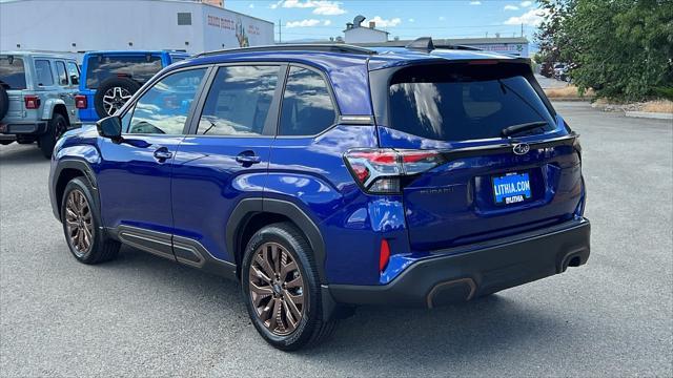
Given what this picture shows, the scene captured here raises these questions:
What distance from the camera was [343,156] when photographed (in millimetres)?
3350

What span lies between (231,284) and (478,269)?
241 centimetres

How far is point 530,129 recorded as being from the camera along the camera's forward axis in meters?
3.72

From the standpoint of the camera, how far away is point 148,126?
4.86 metres

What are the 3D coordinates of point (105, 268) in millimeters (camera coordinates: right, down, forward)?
(-2048, 705, 5547)

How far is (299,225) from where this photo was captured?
3.56 metres

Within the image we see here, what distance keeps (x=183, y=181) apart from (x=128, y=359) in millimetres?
1236

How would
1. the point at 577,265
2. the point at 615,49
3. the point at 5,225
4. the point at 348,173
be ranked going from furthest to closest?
1. the point at 615,49
2. the point at 5,225
3. the point at 577,265
4. the point at 348,173

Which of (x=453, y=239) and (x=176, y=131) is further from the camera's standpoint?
(x=176, y=131)

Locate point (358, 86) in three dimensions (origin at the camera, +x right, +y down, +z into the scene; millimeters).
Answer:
(119, -568, 3465)

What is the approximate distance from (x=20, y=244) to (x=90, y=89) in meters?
6.13

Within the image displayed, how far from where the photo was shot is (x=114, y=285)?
5.09 meters

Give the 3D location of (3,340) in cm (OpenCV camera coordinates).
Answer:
(-215, 98, 403)

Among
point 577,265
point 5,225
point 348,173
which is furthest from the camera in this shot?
point 5,225

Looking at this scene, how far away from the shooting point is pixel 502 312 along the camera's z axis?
4465 mm

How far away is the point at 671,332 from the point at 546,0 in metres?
32.6

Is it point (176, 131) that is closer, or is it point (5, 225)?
point (176, 131)

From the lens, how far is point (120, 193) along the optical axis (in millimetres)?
5004

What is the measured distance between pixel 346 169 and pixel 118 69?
9590 millimetres

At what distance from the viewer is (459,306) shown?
4559 mm

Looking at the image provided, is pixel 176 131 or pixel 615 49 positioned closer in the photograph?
pixel 176 131

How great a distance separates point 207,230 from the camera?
4.21m

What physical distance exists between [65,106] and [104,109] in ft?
9.84
